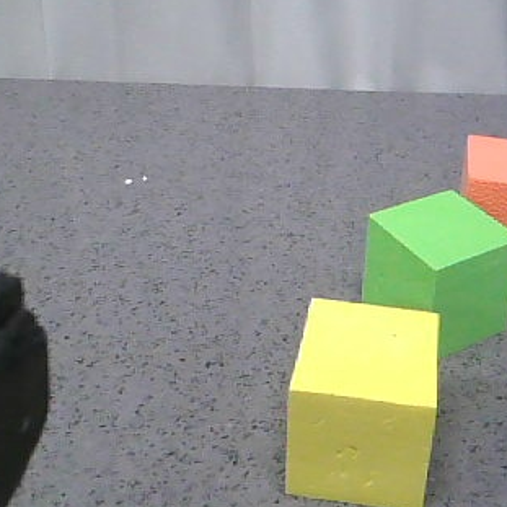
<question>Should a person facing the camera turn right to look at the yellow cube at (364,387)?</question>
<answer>no</answer>
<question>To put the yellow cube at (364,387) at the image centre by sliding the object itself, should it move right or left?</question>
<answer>left</answer>
